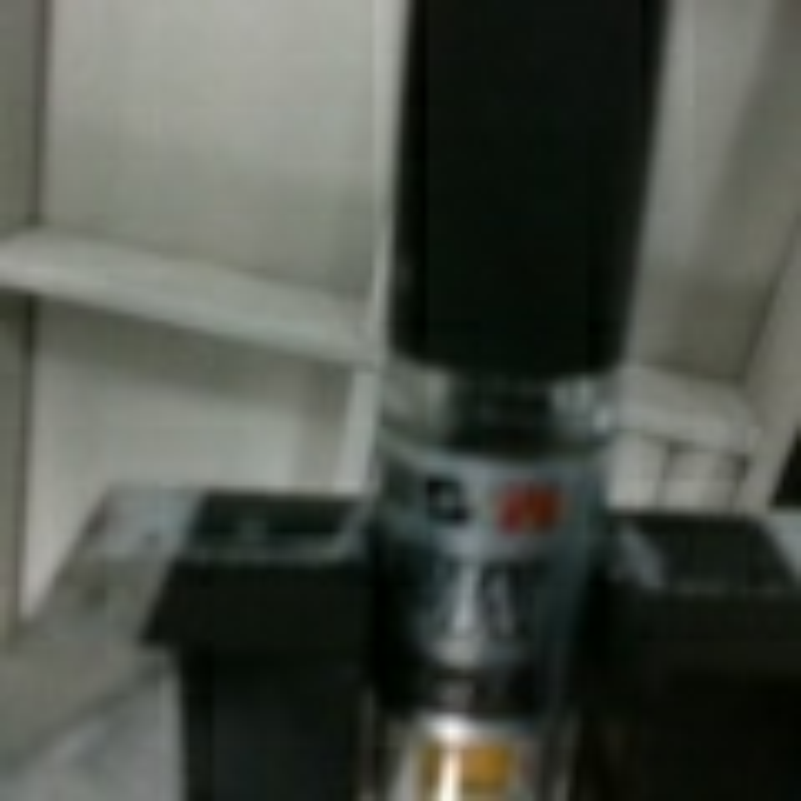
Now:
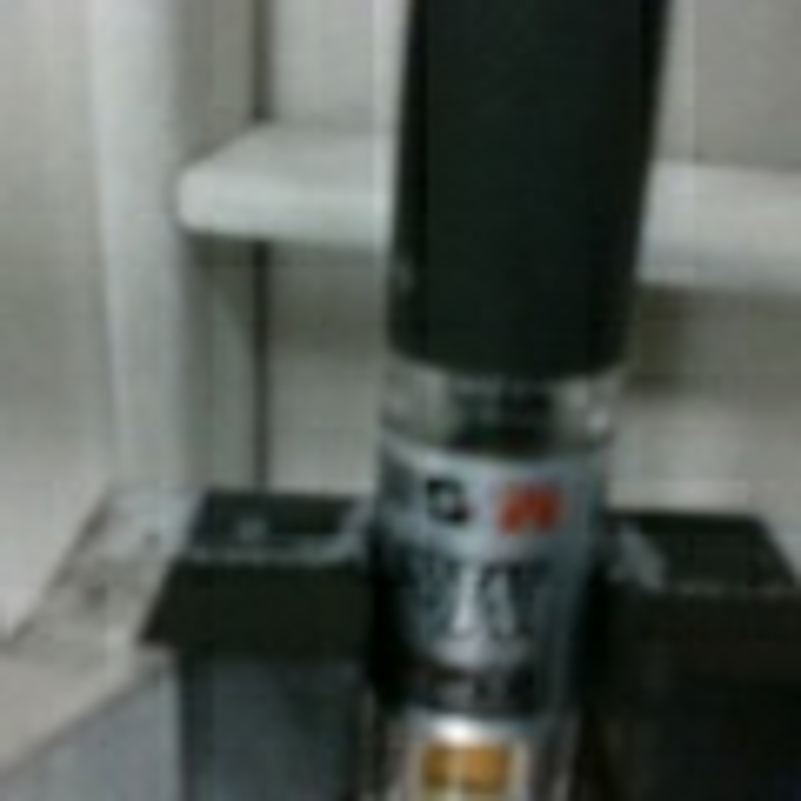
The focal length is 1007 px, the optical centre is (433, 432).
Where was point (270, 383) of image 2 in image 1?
[35, 375]
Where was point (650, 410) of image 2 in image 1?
[254, 412]
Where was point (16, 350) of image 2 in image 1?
out of view
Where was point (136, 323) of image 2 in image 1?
out of view
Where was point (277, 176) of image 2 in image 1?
[25, 260]
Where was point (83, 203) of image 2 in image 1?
out of view
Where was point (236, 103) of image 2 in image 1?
[20, 218]
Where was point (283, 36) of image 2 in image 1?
[53, 186]
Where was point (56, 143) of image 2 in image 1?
out of view
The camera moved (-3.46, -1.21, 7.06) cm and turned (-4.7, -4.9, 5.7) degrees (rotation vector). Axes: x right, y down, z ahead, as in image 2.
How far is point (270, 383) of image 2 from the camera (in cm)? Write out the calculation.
Same point in image 1: (35, 375)
Lens distortion: small
With the camera's turn undone = (35, 375) rotated by (4.7, 4.9, -5.7) degrees = (122, 329)
Disparity in x = 122 - 270 = -148 px
Pixels from centre = 122 - 433 = -311 px
Depth = (focal length * move right - pixels from centre * move ahead) / disparity = (1007 * (-3.46) - (-311) * 7.06) / (-148) = (-3484.22 - (-2195.66)) / (-148) = -1288.56 / (-148) = 8.7 cm
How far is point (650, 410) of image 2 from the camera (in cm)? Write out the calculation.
Same point in image 1: (254, 412)
Lens distortion: small
With the camera's turn undone = (254, 412) rotated by (4.7, 4.9, -5.7) degrees = (336, 343)
Disparity in x = 336 - 650 = -314 px
Pixels from centre = 336 - 433 = -97 px
Depth = (focal length * move right - pixels from centre * move ahead) / disparity = (1007 * (-3.46) - (-97) * 7.06) / (-314) = (-3484.22 - (-684.82)) / (-314) = -2799.4 / (-314) = 8.9 cm
